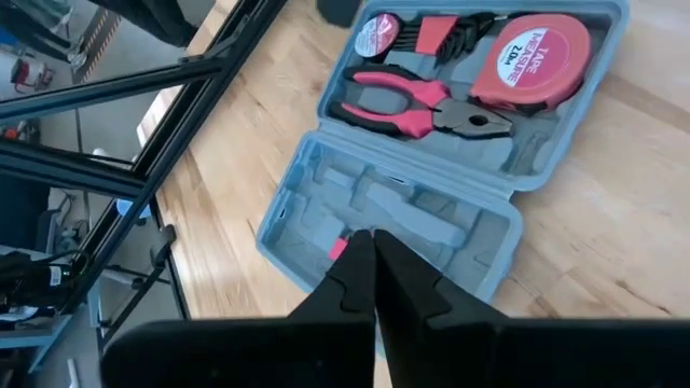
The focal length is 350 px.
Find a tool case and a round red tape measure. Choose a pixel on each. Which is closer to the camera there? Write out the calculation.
Tool case: at (427, 188), depth ≈ 24.0 cm
Round red tape measure: at (535, 64), depth ≈ 21.0 cm
Depths: 21.0 < 24.0
Answer: round red tape measure
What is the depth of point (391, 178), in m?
0.262
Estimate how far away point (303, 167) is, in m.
0.320
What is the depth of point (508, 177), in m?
0.205
